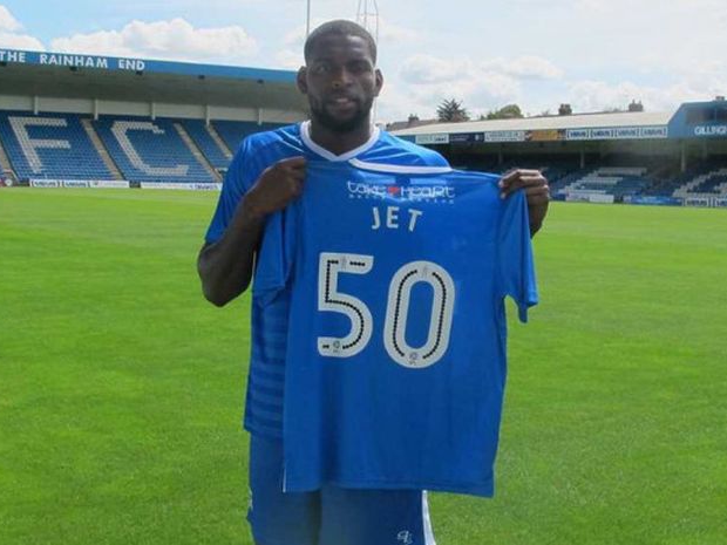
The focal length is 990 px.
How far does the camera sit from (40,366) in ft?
24.8

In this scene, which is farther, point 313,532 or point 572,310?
point 572,310

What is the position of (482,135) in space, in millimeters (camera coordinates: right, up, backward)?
(7460, 8599, -62002)

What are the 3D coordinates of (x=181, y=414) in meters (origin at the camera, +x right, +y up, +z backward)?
(-1.16, -0.90, -6.29)

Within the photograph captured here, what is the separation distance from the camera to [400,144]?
2.92 metres

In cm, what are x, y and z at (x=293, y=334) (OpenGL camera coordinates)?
(-19, -17, -274)

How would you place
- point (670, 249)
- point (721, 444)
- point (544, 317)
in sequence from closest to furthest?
point (721, 444)
point (544, 317)
point (670, 249)

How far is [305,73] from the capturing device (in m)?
2.81

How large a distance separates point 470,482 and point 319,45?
1315 millimetres

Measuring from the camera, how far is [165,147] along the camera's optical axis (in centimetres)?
6436

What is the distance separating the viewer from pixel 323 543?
2.72m

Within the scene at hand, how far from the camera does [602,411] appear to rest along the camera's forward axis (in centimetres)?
650

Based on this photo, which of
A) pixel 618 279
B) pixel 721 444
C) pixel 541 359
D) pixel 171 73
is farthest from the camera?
pixel 171 73

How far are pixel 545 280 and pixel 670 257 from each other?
4.95 metres

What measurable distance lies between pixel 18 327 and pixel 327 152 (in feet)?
23.6

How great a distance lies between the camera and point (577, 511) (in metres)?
4.66

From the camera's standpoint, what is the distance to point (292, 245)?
2.78 metres

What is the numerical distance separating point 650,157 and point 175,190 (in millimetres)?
28484

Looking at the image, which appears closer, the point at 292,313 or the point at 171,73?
the point at 292,313

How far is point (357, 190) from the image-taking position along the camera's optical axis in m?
2.78

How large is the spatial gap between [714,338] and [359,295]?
7375mm

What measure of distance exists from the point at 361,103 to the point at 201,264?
0.64 m

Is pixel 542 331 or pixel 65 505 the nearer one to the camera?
pixel 65 505
